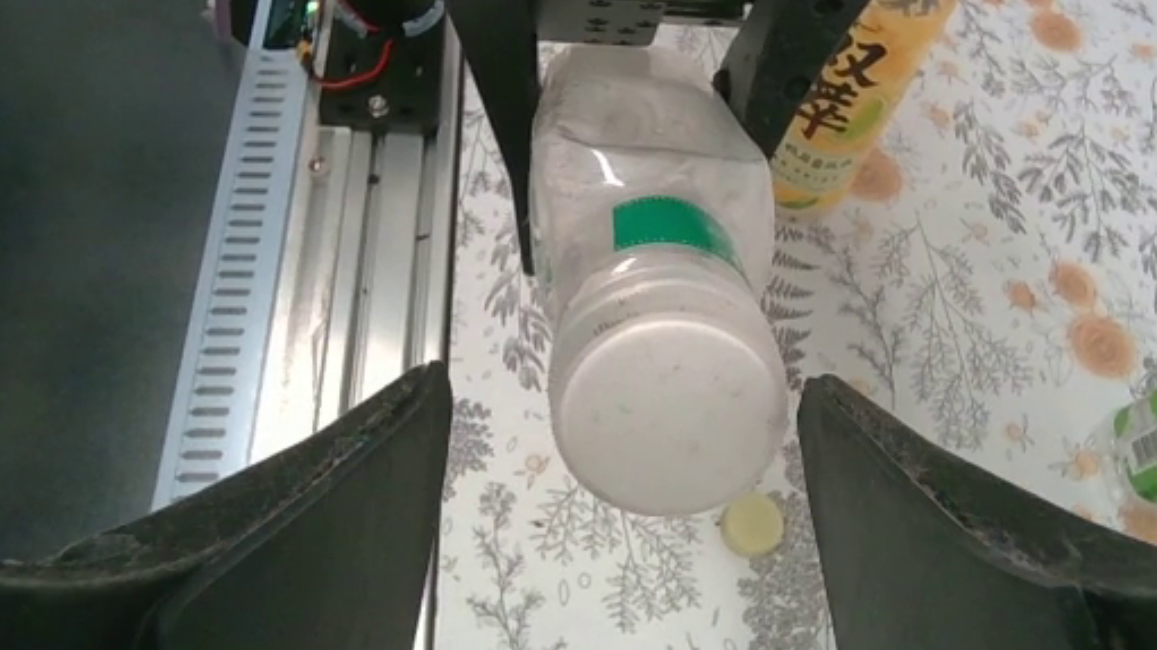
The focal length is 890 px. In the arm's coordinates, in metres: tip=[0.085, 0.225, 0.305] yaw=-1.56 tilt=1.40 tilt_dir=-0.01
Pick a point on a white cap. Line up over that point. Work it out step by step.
White cap: at (666, 372)
Where the gripper would land: (623, 391)
Offset right in the image ≈ 0.006 m
Offset up in the image ≈ 0.000 m
Image right, in the arm's axes = (cos(yaw), sin(yaw)) = (cos(-1.56), sin(-1.56)) = (0.011, -1.000)
Image up, in the arm's axes = (-sin(yaw), cos(yaw)) = (1.000, 0.011)
Move = offset right · image right + offset up · image up = 0.006 · (0.011, -1.000) + 0.000 · (1.000, 0.011) = (0.000, -0.006) m
Target = tip + move = (0.085, 0.225) + (0.000, -0.006) = (0.085, 0.219) m
Distance to move = √(0.000² + (-0.006)²) = 0.006 m
Lined up to begin with (within 0.02 m)? 0.006 < 0.02, so yes
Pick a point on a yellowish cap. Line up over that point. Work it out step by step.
Yellowish cap: at (752, 524)
Where the gripper would land: (623, 391)
Offset right in the image ≈ 0.102 m
Offset up in the image ≈ 0.060 m (measured parallel to the ground, though from here the point appears below the landing spot)
Image right, in the arm's axes = (cos(yaw), sin(yaw)) = (cos(-1.56), sin(-1.56)) = (0.011, -1.000)
Image up, in the arm's axes = (-sin(yaw), cos(yaw)) = (1.000, 0.011)
Move = offset right · image right + offset up · image up = 0.102 · (0.011, -1.000) + 0.060 · (1.000, 0.011) = (0.061, -0.101) m
Target = tip + move = (0.085, 0.225) + (0.061, -0.101) = (0.146, 0.124) m
Distance to move = √(0.061² + (-0.101)²) = 0.118 m
Lined up to begin with (within 0.02 m)? 0.118 ≥ 0.02, so no
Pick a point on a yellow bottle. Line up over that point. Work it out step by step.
Yellow bottle: at (868, 75)
Where the gripper would land: (623, 391)
Offset right in the image ≈ 0.137 m
Offset up in the image ≈ 0.240 m
Image right, in the arm's axes = (cos(yaw), sin(yaw)) = (cos(-1.56), sin(-1.56)) = (0.011, -1.000)
Image up, in the arm's axes = (-sin(yaw), cos(yaw)) = (1.000, 0.011)
Move = offset right · image right + offset up · image up = 0.137 · (0.011, -1.000) + 0.240 · (1.000, 0.011) = (0.242, -0.134) m
Target = tip + move = (0.085, 0.225) + (0.242, -0.134) = (0.327, 0.091) m
Distance to move = √(0.242² + (-0.134)²) = 0.277 m
Lined up to begin with (within 0.02 m)? 0.277 ≥ 0.02, so no
